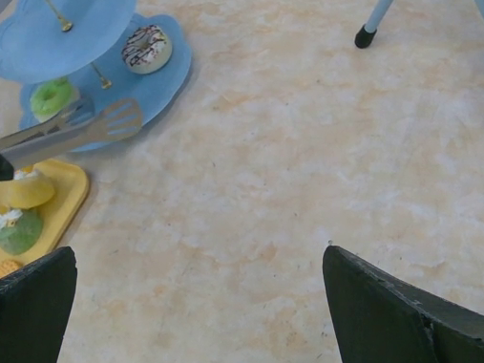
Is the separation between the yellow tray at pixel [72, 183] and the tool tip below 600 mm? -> Yep
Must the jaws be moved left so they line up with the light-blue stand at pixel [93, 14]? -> Yep
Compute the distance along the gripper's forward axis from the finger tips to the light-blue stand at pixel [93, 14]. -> Looks like 40.3 cm.
